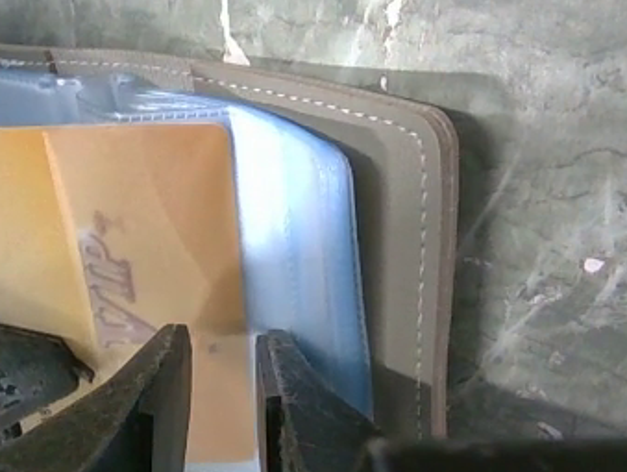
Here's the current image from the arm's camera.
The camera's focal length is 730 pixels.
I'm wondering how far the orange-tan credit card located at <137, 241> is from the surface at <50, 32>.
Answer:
6.2 cm
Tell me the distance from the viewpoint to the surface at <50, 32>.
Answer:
16.8 cm
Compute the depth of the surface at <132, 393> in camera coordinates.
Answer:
10.3 cm
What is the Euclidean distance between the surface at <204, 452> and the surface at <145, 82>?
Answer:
8.4 cm
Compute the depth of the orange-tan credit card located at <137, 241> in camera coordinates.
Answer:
14.2 cm
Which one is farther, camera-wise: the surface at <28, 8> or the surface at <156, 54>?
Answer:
the surface at <28, 8>
